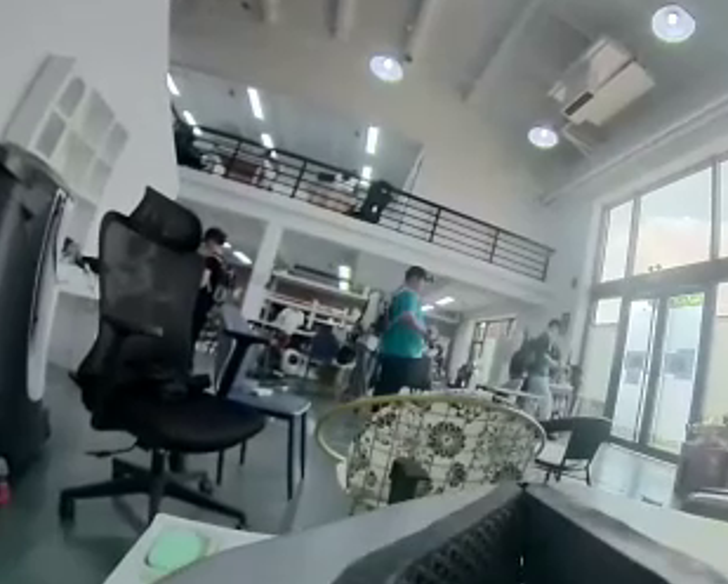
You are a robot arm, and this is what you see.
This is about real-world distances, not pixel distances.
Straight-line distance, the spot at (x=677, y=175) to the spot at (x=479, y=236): 3.55 meters.
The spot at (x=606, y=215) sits 5.28 meters from the camera.
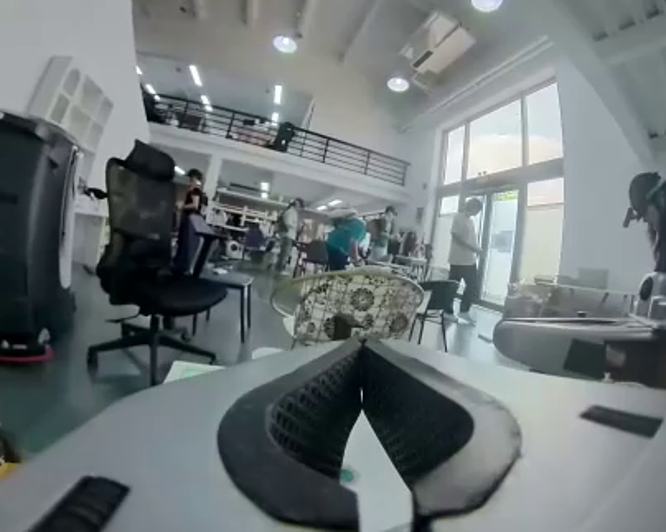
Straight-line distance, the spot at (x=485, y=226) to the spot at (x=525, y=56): 3.36 meters.
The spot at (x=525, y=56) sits 2.61 meters from the camera.
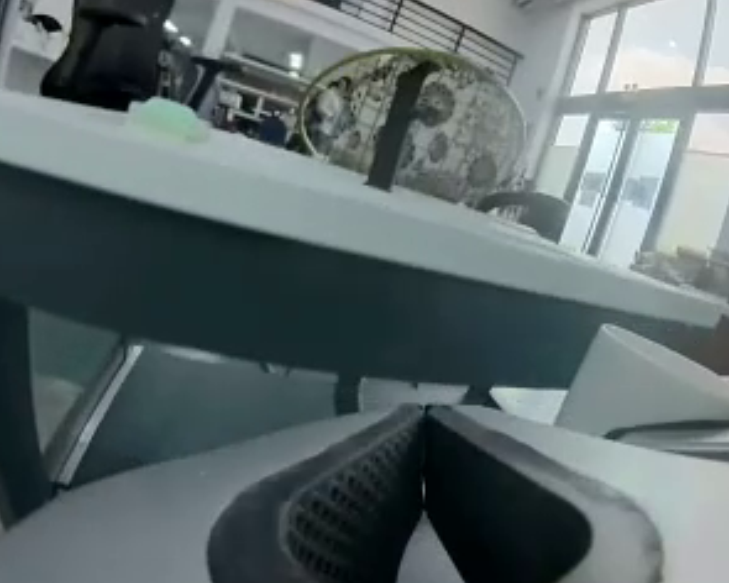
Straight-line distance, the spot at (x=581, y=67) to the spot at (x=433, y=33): 2.51 meters.
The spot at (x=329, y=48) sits 5.01 meters from the camera.
